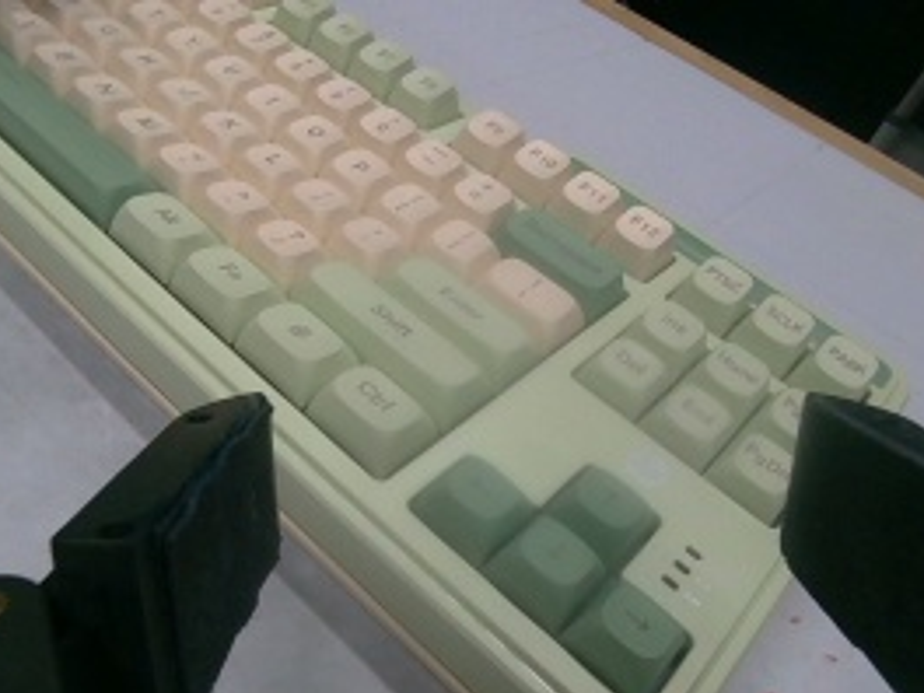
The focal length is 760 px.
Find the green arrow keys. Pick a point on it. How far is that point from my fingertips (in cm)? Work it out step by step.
Where the fingertips would meet: at (531, 464), depth ≈ 11.2 cm
Green arrow keys: at (554, 554), depth ≈ 14.2 cm
Forward = object depth - fingertip depth = 14.2 - 11.2 = 3.0 cm
Right of the fingertips ≈ 0.7 cm
Down from the fingertips ≈ 1.9 cm
Straight-line distance = sqrt(forward^2 + right^2 + down^2) = sqrt(3.0^2 + 0.7^2 + 1.9^2) = 3.6 cm
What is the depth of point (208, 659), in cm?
7.7
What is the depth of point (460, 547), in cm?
14.5
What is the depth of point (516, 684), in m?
0.134
